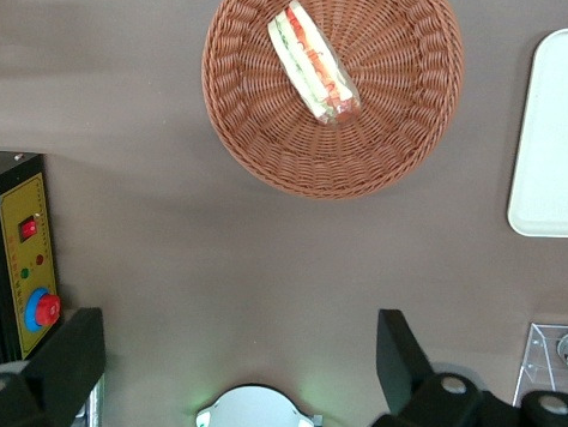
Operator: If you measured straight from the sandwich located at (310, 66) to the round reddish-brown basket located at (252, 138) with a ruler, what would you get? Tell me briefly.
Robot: Best guess: 5.6 inches.
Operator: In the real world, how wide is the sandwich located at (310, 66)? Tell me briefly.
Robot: Roughly 2.0 inches.
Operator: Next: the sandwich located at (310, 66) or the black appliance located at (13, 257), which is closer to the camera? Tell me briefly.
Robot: That would be the sandwich.
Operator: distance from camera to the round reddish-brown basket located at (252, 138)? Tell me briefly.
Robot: The round reddish-brown basket located at (252, 138) sits about 22.8 inches away.
